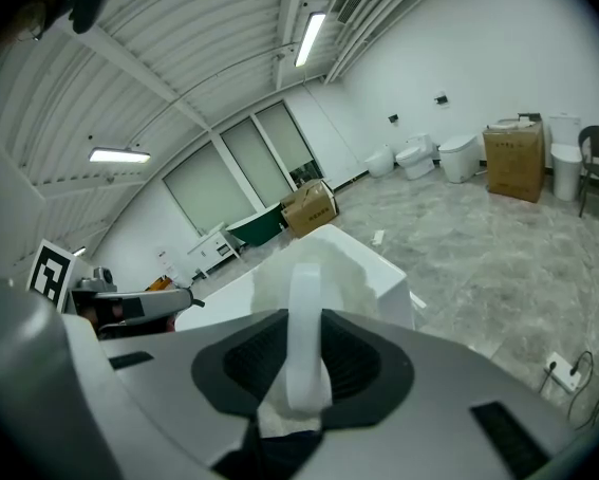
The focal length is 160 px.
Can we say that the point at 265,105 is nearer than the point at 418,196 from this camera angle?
No

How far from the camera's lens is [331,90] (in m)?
3.00

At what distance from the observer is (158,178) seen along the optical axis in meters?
3.07

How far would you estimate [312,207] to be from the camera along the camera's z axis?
2.40 m

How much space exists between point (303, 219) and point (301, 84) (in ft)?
11.52

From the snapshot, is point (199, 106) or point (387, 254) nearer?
point (387, 254)

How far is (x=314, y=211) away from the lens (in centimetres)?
244.0

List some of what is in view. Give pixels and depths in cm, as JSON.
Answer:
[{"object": "white handle", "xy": [304, 325], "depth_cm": 11.0}]

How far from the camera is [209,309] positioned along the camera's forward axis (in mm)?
1113

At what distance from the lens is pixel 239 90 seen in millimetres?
2331

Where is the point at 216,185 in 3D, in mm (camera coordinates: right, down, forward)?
(-2046, -1311, 3521)

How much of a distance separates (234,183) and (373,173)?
3264 mm

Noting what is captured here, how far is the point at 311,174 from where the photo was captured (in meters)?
3.82

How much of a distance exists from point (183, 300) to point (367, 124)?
179.66 inches

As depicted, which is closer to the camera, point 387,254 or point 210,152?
point 387,254

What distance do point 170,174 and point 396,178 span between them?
5.13 m

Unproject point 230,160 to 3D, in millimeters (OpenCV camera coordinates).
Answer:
(-1629, -1862, 3339)

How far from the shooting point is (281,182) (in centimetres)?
378.1
